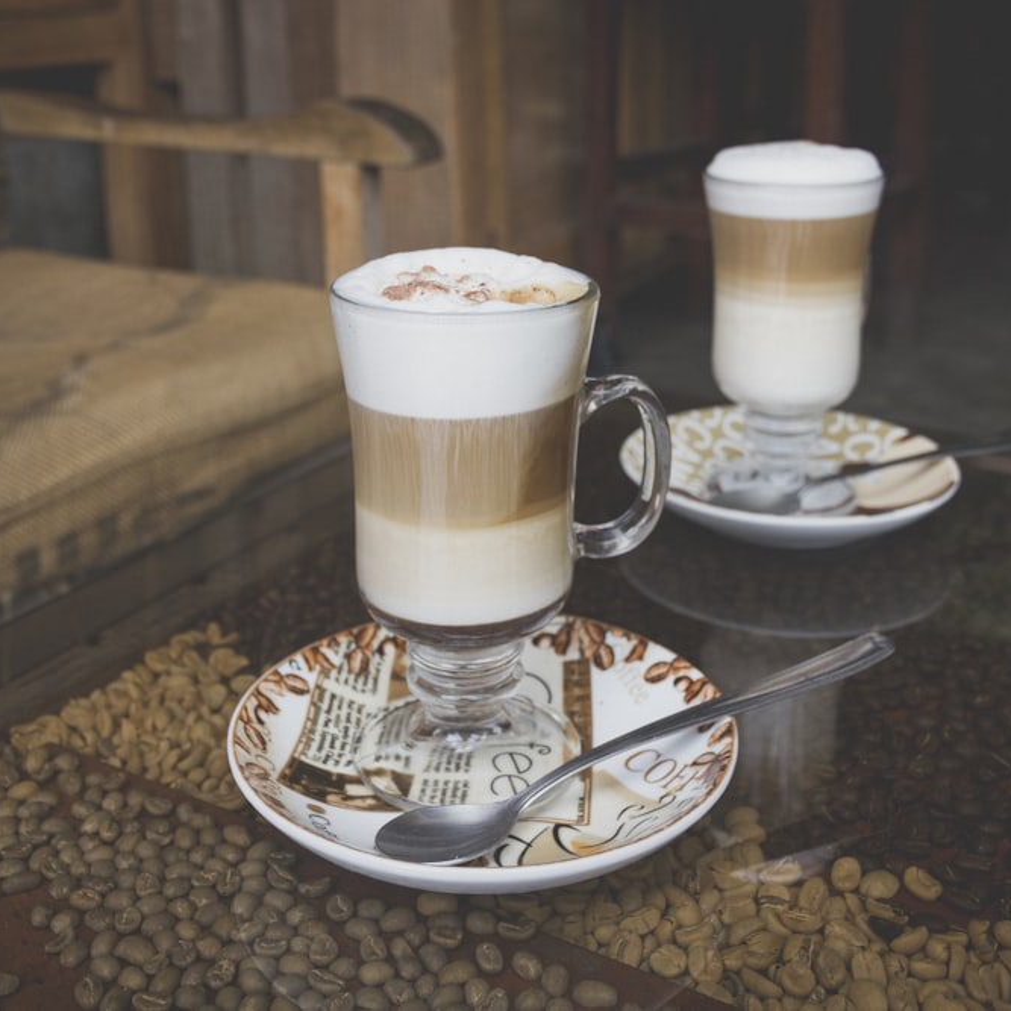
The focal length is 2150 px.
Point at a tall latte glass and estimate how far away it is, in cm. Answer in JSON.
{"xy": [472, 490], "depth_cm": 62.4}
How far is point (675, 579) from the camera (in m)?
0.784
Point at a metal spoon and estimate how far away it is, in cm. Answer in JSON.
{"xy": [503, 814], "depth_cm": 60.0}
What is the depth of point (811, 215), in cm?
79.7
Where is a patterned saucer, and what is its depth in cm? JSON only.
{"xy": [560, 829], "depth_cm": 61.5}
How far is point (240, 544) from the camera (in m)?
0.816
